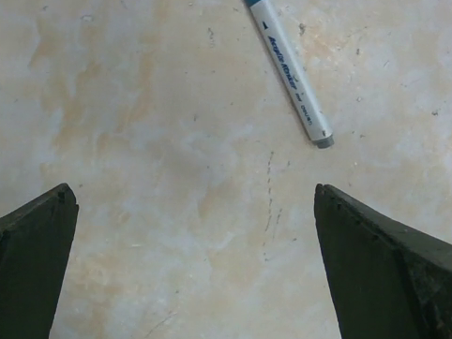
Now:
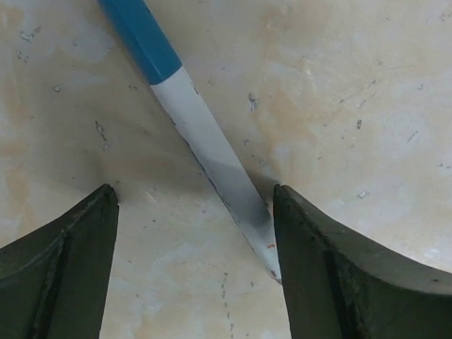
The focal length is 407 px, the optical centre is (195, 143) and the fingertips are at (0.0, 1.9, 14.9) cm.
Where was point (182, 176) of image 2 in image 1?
[255, 73]
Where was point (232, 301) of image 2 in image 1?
[273, 177]
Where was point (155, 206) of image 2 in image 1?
[234, 92]
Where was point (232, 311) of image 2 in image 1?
[272, 187]
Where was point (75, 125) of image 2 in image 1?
[196, 28]
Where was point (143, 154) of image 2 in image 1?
[234, 53]
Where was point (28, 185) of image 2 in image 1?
[154, 66]
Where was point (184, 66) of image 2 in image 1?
out of view
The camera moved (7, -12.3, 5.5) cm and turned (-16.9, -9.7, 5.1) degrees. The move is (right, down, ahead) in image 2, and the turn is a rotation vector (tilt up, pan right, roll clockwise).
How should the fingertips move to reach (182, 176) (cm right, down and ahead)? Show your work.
In image 1: (255, 73)
Lens distortion: small
Corrected for the turn = (255, 73) rotated by (16.9, 9.7, -5.1) degrees = (326, -77)
Parallax in y = -77 − 176 = -253 px
Pixels from centre = -77 − 143 = -220 px
Depth = (focal length × move down − pixels from centre × move ahead) / parallax = (407 × (-12.3) − (-220) × 5.5) / (-253) = (-5006.1 − (-1210)) / (-253) = -3796.1 / (-253) = 15.0 cm
Right of the camera = (x − centre x) × depth / focal length = (182 − 195) × 15.0 / 407 = -0.5 cm
Down from the camera = (y − centre y) × depth / focal length = (176 − 143) × 15.0 / 407 = 1.2 cm
From the fingertips = (right, down, depth) − fingertips = (-0.5, 1.2, 15.0) − (0.0, 1.9, 14.9) = (-0.5, -0.7, 0.1) cm
Between the fingers? maybe
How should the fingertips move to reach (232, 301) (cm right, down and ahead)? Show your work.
In image 1: (273, 177)
Lens distortion: small
Corrected for the turn = (273, 177) rotated by (16.9, 9.7, -5.1) degrees = (348, 43)
Parallax in y = 43 − 301 = -258 px
Pixels from centre = 43 − 143 = -100 px
Depth = (focal length × move down − pixels from centre × move ahead) / parallax = (407 × (-12.3) − (-100) × 5.5) / (-258) = (-5006.1 − (-550)) / (-258) = -4456.1 / (-258) = 17.3 cm
Right of the camera = (x − centre x) × depth / focal length = (232 − 195) × 17.3 / 407 = 1.6 cm
Down from the camera = (y − centre y) × depth / focal length = (301 − 143) × 17.3 / 407 = 6.7 cm
From the fingertips = (right, down, depth) − fingertips = (1.6, 6.7, 17.3) − (0.0, 1.9, 14.9) = (1.6, 4.8, 2.4) cm
Between the fingers? no
